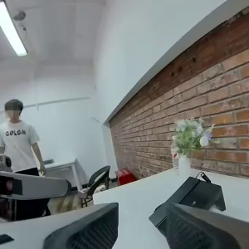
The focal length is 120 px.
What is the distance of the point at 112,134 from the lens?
2.773m

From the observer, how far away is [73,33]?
2.249 meters

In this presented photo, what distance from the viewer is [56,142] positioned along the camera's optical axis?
2.758m

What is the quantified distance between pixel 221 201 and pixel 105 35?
2309 mm

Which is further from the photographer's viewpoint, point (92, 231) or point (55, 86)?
point (55, 86)

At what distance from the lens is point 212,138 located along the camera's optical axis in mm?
540

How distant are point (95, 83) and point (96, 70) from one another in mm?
375

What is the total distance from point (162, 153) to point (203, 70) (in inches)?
27.85

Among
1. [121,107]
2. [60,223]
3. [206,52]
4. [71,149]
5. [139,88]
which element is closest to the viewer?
[60,223]

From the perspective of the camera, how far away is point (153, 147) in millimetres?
1132

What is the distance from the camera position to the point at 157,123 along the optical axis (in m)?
1.040

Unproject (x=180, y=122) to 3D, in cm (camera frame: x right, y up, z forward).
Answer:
(24.4, 1.3, 51.7)

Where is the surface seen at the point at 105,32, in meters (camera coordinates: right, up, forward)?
(-0.306, 1.399, 1.739)

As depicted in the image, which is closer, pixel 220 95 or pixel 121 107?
pixel 220 95

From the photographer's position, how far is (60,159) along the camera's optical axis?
8.904 feet

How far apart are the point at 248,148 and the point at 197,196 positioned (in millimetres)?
346

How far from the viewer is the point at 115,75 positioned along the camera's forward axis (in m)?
1.495

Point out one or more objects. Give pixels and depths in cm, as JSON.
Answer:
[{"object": "telephone", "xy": [191, 194], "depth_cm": 28.1}]
